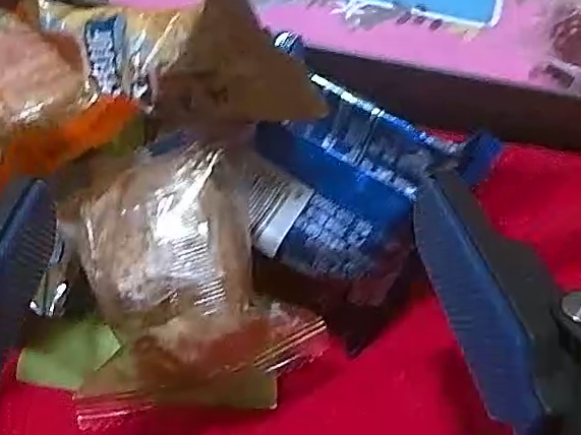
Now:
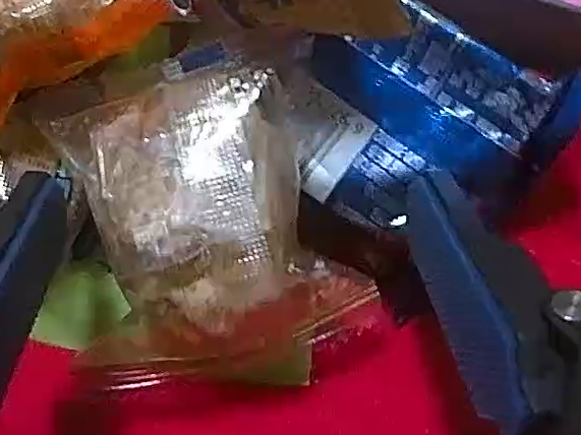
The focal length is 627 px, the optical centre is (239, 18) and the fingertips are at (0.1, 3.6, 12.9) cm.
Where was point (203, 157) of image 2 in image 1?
[169, 222]
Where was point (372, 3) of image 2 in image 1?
[296, 94]
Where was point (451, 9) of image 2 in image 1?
[369, 90]
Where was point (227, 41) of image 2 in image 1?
[188, 129]
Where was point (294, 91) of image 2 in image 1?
[244, 167]
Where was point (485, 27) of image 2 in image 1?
[404, 101]
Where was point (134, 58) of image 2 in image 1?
[117, 146]
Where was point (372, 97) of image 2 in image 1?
[308, 167]
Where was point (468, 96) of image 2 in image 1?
[386, 160]
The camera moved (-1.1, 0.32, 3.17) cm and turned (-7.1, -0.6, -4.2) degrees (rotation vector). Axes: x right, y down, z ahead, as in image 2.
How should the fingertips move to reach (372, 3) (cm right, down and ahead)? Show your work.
Match in image 1: (296, 94)
Lens distortion: small
With the camera's turn undone = (296, 94) rotated by (7.1, 0.6, 4.2) degrees = (299, 20)
Shift in x = 299 − 372 = -73 px
Pixels from centre = 299 − 239 = 60 px
Depth = (focal length × move right − pixels from centre × move ahead) ÷ shift = (627 × (-1.1) − 60 × 3.17) ÷ (-73) = (-689.7 − 190.2) ÷ (-73) = -879.9 ÷ (-73) = 12.1 cm
Right of the camera = (x − centre x) × depth ÷ focal length = (372 − 239) × 12.1 ÷ 627 = 2.6 cm
Down from the camera = (y − centre y) × depth ÷ focal length = (3 − 18) × 12.1 ÷ 627 = -0.3 cm
From the fingertips = (right, down, depth) − fingertips = (2.6, -0.3, 12.1) − (0.1, 3.6, 12.9) = (2.5, -3.9, -0.8) cm
Between the fingers? no
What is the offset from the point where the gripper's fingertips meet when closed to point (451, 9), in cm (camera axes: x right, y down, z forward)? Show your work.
Match in image 1: (369, 90)
Lens distortion: small
With the camera's turn undone = (369, 90) rotated by (7.1, 0.6, 4.2) degrees = (372, 22)
Shift in x = 372 − 451 = -79 px
Pixels from centre = 372 − 239 = 133 px
Depth = (focal length × move right − pixels from centre × move ahead) ÷ shift = (627 × (-1.1) − 133 × 3.17) ÷ (-79) = (-689.7 − 421.61) ÷ (-79) = -1111.31 ÷ (-79) = 14.1 cm
Right of the camera ≈ 5.0 cm
Down from the camera ≈ -0.2 cm
From the fingertips = (right, down, depth) − fingertips = (5.0, -0.2, 14.1) − (0.1, 3.6, 12.9) = (4.9, -3.8, 1.2) cm
Between the fingers? no
